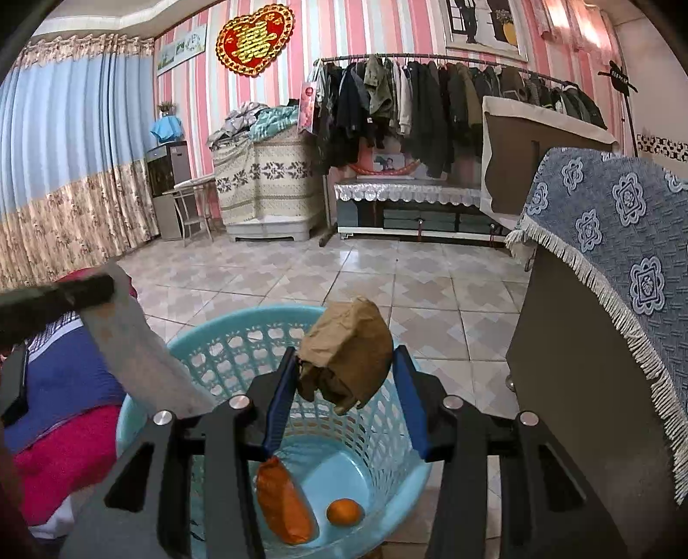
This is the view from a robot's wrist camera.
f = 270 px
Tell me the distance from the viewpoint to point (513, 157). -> Roughly 115.6 centimeters.
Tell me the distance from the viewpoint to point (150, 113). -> Roughly 195.6 centimeters.
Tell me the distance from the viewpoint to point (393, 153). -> Roughly 188.0 centimeters.
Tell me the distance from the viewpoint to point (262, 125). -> Roughly 153.4 centimeters.
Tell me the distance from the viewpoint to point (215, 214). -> Roughly 234.3 centimeters.
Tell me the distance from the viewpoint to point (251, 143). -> Roughly 161.6 centimeters.
